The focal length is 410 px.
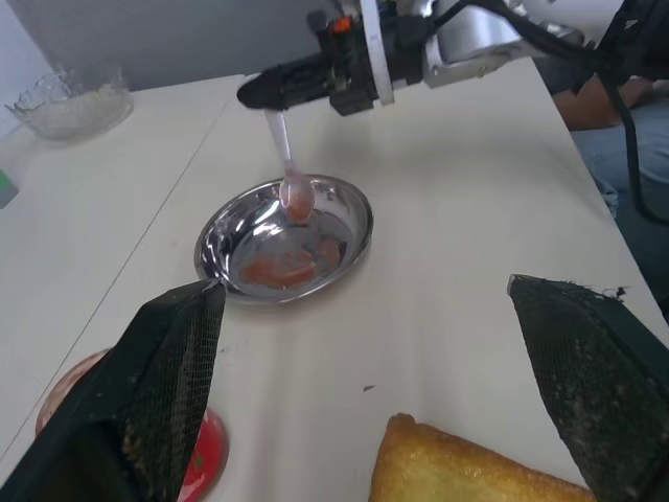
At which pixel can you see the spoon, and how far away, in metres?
(290, 178), 0.336 metres

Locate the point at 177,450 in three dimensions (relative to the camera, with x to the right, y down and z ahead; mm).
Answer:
(-26, 33, 71)

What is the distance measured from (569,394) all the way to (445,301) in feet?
0.643

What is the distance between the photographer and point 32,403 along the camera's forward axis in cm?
28.0

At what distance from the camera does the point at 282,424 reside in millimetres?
234

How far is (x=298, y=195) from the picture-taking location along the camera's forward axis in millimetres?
334

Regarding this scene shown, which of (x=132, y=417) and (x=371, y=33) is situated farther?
(x=371, y=33)

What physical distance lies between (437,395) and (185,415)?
18.0 centimetres

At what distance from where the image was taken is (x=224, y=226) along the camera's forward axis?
13.35 inches

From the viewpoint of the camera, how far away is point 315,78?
0.277 m

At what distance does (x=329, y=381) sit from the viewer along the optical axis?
24.6 cm

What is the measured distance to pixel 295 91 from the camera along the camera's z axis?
0.285 meters

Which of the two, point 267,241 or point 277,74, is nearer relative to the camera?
point 277,74

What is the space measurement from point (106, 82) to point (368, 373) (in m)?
0.681

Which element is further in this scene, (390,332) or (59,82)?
(59,82)

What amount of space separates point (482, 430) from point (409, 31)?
0.766 ft

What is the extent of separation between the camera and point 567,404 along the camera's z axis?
0.076 meters

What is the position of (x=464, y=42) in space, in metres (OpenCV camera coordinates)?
(0.082, -0.132, 0.249)
